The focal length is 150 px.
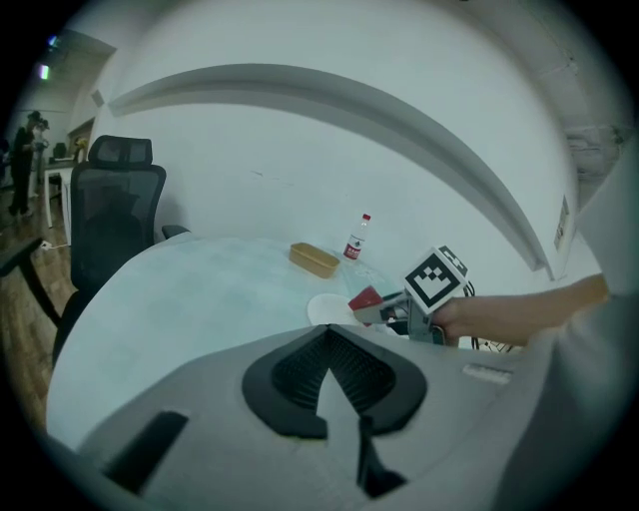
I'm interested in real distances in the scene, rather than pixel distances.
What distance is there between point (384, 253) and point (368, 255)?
0.295 ft

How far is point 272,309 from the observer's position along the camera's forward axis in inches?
10.60

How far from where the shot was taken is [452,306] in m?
0.164

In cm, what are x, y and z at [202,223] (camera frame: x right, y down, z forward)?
(-72.3, -19.0, 76.5)

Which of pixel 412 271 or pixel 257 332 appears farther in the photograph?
pixel 257 332

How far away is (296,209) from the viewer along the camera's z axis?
0.726 metres

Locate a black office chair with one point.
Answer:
[111,221]

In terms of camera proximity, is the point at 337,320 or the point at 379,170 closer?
the point at 337,320

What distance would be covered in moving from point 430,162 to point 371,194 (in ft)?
1.244

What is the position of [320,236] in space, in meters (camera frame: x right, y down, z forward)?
(-0.003, -0.094, 0.766)

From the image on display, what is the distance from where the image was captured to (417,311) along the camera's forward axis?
0.607ft

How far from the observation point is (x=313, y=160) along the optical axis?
646 millimetres

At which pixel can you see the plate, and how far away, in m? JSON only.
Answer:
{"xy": [324, 310], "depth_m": 0.314}

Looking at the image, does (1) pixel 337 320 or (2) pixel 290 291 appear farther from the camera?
(2) pixel 290 291

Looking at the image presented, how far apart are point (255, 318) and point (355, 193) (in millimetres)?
671

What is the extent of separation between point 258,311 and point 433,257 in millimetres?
290

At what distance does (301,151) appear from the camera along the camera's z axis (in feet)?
2.077

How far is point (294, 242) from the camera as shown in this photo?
781 millimetres

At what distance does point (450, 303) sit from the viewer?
0.166 m
